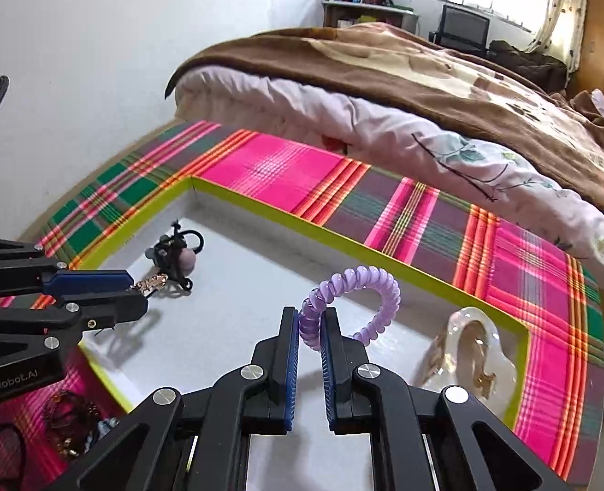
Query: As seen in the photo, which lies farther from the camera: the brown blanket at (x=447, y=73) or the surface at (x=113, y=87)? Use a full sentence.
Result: Ranking the brown blanket at (x=447, y=73) and the surface at (x=113, y=87) by depth, the farther comes out as the surface at (x=113, y=87).
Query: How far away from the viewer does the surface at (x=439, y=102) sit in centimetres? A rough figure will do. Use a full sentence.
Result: Looking through the camera, the surface at (x=439, y=102) is about 56 centimeters away.
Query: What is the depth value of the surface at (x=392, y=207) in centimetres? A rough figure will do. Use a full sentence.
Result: The depth of the surface at (x=392, y=207) is 24 centimeters.
